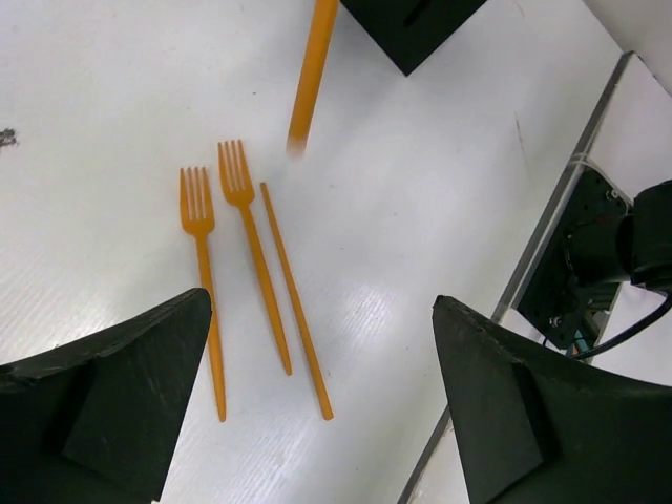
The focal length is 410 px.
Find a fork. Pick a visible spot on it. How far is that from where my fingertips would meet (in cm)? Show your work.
Where the fingertips would meet: at (319, 302), depth ≈ 14.9 cm
Fork: at (234, 173), depth ≈ 31.0 cm
Forward = object depth - fingertip depth = 31.0 - 14.9 = 16.1 cm
Right of the fingertips ≈ -7.0 cm
Down from the fingertips ≈ -7.8 cm
Distance = √(forward² + right² + down²) = √(16.1² + (-7.0)² + (-7.8)²) = 19.2 cm
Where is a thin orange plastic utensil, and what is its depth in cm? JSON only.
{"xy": [311, 356], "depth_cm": 31.3}
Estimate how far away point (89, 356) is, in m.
0.086
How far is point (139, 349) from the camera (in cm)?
10.0
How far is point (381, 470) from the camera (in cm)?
32.7
